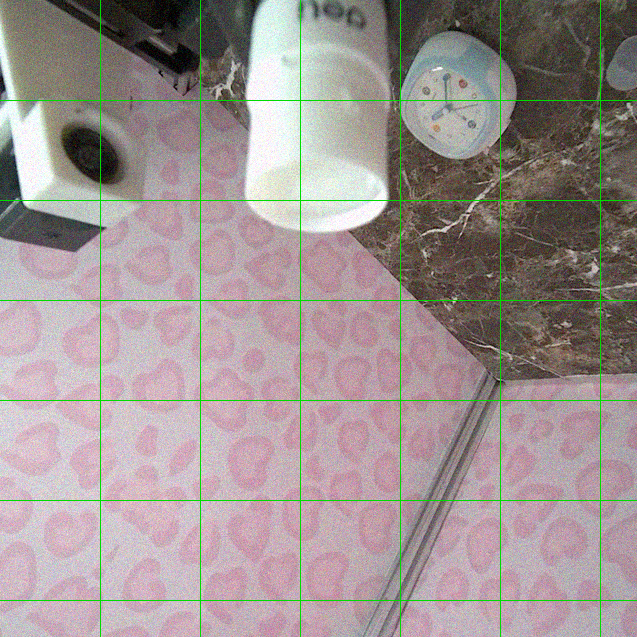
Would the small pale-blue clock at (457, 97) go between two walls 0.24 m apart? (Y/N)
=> Y
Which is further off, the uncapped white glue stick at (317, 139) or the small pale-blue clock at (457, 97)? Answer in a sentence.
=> That would be the small pale-blue clock.
